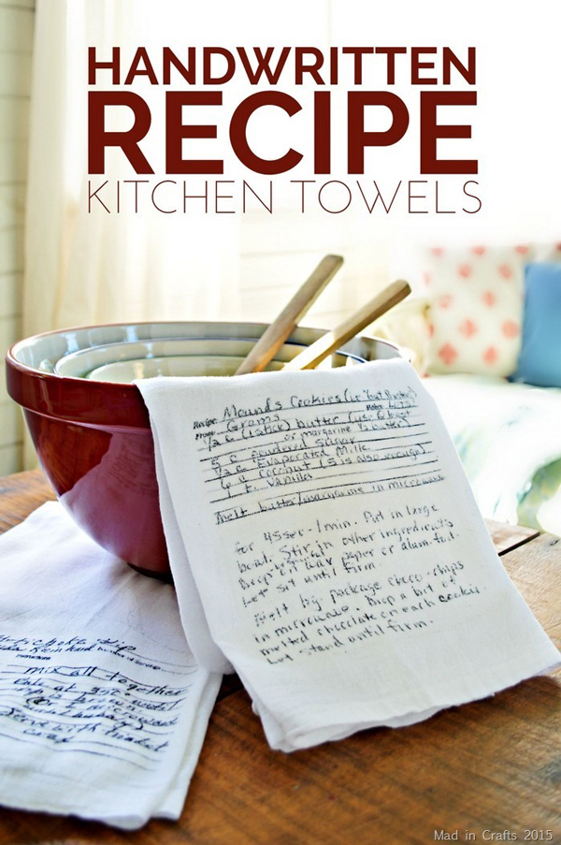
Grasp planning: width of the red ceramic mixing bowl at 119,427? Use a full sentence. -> The red ceramic mixing bowl at 119,427 is approximately 25 centimeters in width.
